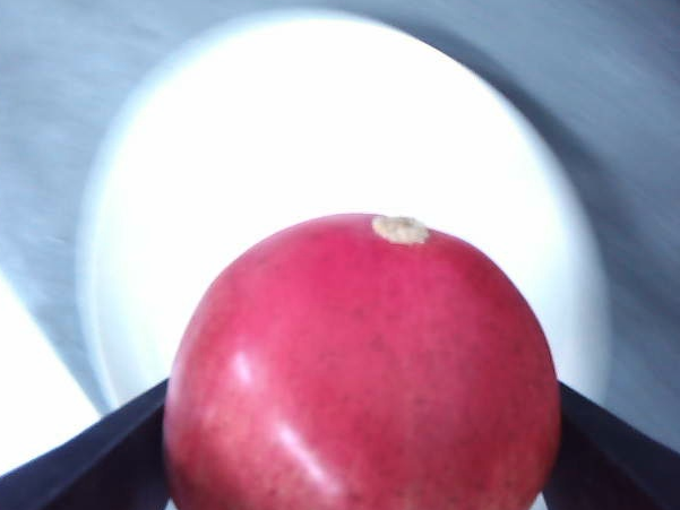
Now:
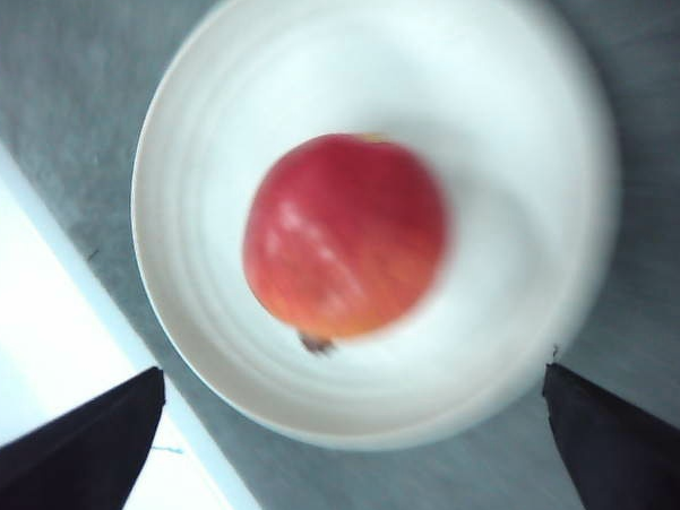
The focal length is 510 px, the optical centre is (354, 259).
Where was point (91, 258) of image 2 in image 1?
[58, 343]
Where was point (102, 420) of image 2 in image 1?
on the gripper
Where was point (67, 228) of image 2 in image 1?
[32, 310]
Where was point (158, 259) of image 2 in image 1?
[117, 346]
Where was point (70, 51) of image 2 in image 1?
[32, 132]
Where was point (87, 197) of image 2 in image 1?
[51, 279]
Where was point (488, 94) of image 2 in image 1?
[450, 163]
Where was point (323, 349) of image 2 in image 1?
hidden
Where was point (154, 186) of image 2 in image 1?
[111, 269]
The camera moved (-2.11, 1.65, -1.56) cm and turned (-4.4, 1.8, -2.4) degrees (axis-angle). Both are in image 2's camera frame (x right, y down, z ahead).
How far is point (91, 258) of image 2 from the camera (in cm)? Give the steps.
In image 1: (58, 343)
Lens distortion: small
With the camera's turn undone = (58, 343) rotated by (4.4, -1.8, 2.4) degrees = (36, 292)
Parallax in x = 36 - 91 = -55 px
Pixels from centre = 36 - 354 = -318 px
Depth = (focal length * move right - pixels from centre * move ahead) / parallax = (510 * (-2.11) - (-318) * (-1.56)) / (-55) = (-1076.1 - 496.08) / (-55) = -1572.18 / (-55) = 28.6 cm
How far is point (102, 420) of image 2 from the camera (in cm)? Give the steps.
In image 1: it moves with the camera, so can't triangulate
Depth by eye: about 9.5 cm
